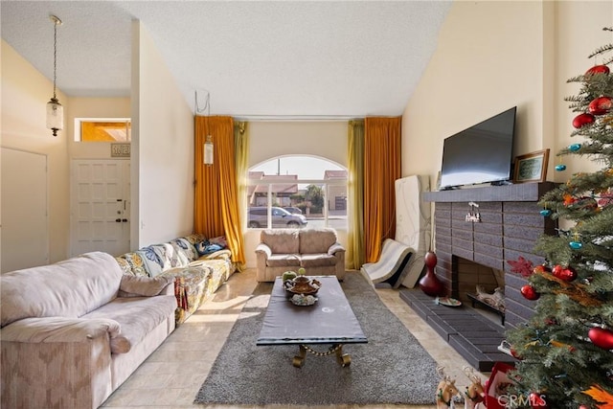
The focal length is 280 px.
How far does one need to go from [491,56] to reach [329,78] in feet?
7.38

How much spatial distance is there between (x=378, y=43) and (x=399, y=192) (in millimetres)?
2348

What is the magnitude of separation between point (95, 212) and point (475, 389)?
17.9 feet

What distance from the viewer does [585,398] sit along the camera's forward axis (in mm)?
1050

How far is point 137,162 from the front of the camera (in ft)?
10.9

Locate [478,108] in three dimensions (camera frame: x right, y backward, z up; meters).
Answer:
(1.83, -2.95, 1.02)

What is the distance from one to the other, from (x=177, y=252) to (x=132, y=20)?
2933 mm

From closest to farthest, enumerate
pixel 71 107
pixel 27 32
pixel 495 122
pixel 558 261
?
pixel 558 261 < pixel 495 122 < pixel 27 32 < pixel 71 107

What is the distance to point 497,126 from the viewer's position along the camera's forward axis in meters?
2.54

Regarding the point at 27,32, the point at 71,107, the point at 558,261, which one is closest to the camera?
the point at 558,261

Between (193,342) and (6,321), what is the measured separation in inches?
51.7

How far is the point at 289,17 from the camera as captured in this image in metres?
3.37

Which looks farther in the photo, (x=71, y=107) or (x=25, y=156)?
(x=71, y=107)

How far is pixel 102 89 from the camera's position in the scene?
4.49 m

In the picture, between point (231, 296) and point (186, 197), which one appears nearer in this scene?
point (231, 296)

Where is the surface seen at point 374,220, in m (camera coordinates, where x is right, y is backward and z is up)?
(1.27, -5.21, -0.31)

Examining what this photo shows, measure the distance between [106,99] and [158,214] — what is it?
2474 millimetres

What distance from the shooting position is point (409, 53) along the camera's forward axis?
3951 millimetres

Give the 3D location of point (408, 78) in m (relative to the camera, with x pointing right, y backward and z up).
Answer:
(1.62, -4.39, 2.00)

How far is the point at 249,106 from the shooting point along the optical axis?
4953 mm

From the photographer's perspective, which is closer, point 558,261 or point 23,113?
point 558,261

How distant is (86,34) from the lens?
3404mm

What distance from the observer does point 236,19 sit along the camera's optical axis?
3363mm
